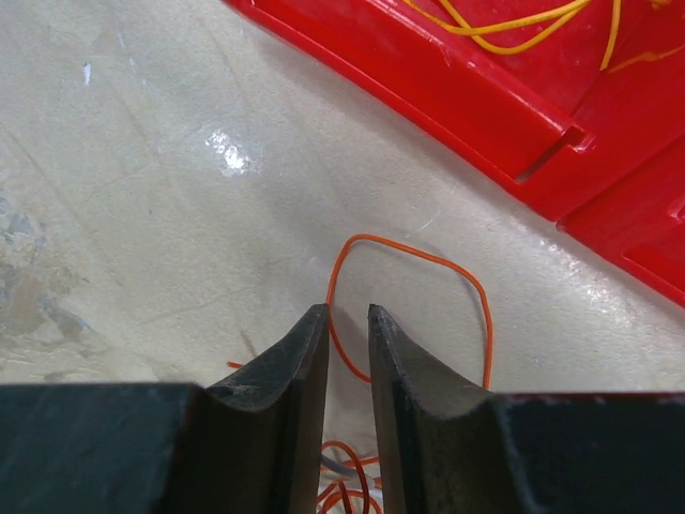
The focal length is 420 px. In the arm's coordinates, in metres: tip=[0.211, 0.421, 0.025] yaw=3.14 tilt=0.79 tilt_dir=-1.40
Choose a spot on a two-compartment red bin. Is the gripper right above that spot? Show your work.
Two-compartment red bin: pixel (583, 141)
Spot straight below the gripper: (352, 307)
Error right in the image ~ 0.062 m
Error up in the image ~ 0.051 m
Image right, in the arm's axes = (cos(yaw), sin(yaw)) = (cos(3.14), sin(3.14)) = (-1.000, 0.002)
Image up, in the arm's axes = (-sin(yaw), cos(yaw)) = (-0.002, -1.000)
Move = error right * image right + error up * image up = 0.062 * (-1.000, 0.002) + 0.051 * (-0.002, -1.000) = (-0.062, -0.051) m
New position = tip + move = (0.211, 0.421) + (-0.062, -0.051) = (0.149, 0.370) m
Distance to move = sqrt((-0.062)**2 + (-0.051)**2) = 0.080 m
Lined up (within 0.02 m)? 0.080 >= 0.02, so no
